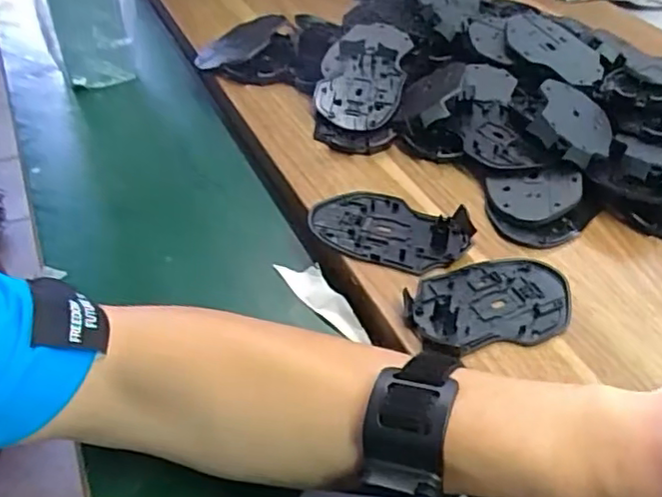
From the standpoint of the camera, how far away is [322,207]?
46.2cm

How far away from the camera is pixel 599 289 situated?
407 millimetres

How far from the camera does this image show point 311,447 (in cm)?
27.3

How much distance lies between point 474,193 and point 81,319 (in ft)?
0.978

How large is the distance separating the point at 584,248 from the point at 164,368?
30.5 cm

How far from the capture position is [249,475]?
0.962 feet

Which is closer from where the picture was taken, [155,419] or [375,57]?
[155,419]

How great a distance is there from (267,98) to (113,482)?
0.358 meters

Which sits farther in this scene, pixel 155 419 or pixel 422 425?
pixel 155 419

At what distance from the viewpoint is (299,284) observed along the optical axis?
1.470ft

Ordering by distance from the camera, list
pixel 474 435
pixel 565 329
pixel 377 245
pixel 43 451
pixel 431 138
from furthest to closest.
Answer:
pixel 43 451 > pixel 431 138 > pixel 377 245 > pixel 565 329 > pixel 474 435

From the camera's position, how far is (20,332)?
0.278 m

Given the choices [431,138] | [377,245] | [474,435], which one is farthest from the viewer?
[431,138]

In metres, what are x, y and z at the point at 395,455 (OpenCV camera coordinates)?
(0.028, 0.087, 0.258)

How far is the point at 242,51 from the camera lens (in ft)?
2.012

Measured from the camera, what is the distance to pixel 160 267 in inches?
18.58

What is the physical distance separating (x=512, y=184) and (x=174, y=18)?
1.497 feet

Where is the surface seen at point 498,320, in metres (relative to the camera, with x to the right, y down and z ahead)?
(0.106, 0.046, 0.382)

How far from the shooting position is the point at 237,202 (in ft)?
1.666

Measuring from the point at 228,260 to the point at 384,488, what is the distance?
252 mm

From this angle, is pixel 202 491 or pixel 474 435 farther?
pixel 202 491

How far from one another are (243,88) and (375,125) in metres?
0.137

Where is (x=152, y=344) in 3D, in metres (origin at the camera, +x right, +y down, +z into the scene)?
(-0.081, 0.044, 0.302)
